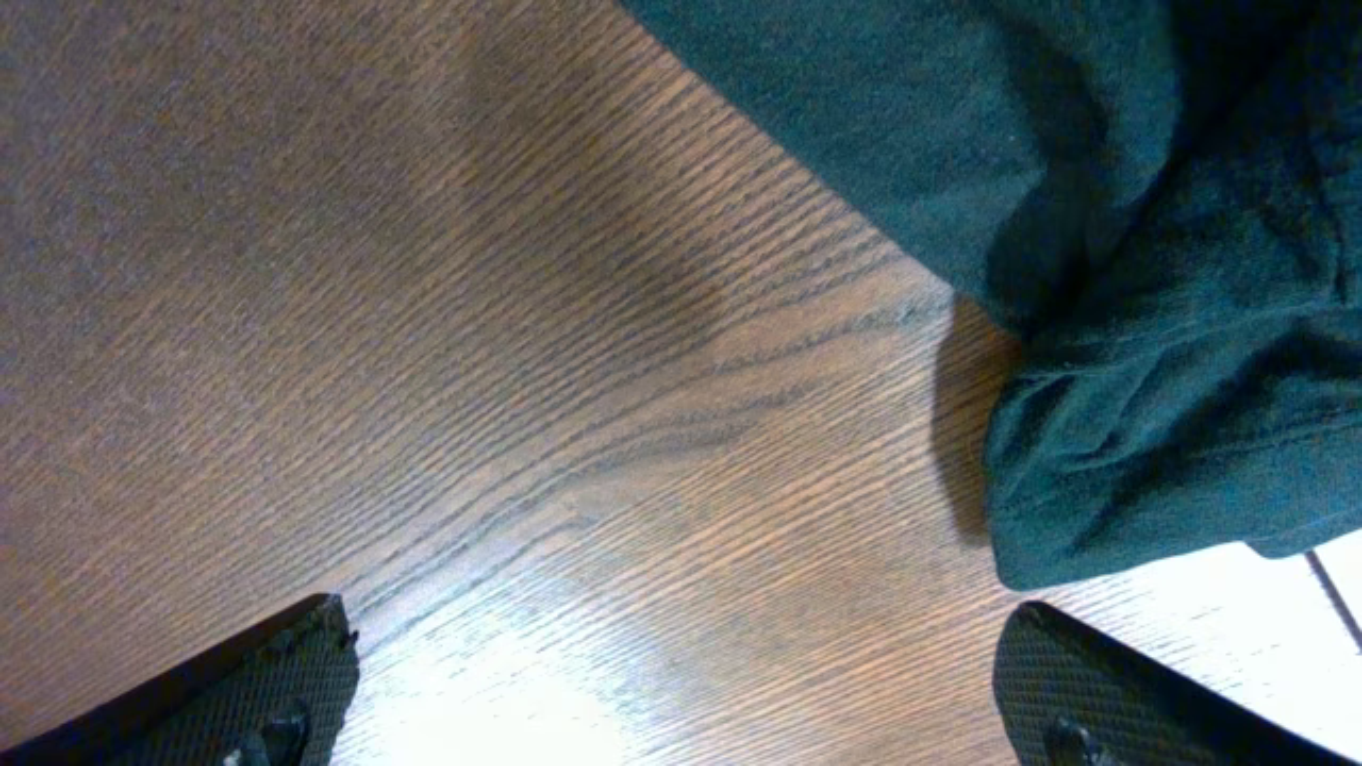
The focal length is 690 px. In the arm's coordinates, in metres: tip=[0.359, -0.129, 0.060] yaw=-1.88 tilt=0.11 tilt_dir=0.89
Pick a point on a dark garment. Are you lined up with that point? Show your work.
Dark garment: pixel (1099, 150)
Where the gripper would land: (708, 419)
Offset right in the picture ≈ 0.063 m
Offset up in the picture ≈ 0.061 m
Picture right, in the arm's axes = (cos(yaw), sin(yaw)) = (cos(-1.88), sin(-1.88)) = (-0.304, -0.953)
Picture up, in the arm's axes = (-sin(yaw), cos(yaw)) = (0.953, -0.304)
Move = offset right × picture right + offset up × picture up = 0.063 × (-0.304, -0.953) + 0.061 × (0.953, -0.304) = (0.039, -0.079) m
New position = tip + move = (0.359, -0.129) + (0.039, -0.079) = (0.398, -0.208) m
Distance to move = √(0.039² + (-0.079)²) = 0.088 m
Lined up (within 0.02 m)? 0.088 ≥ 0.02, so no
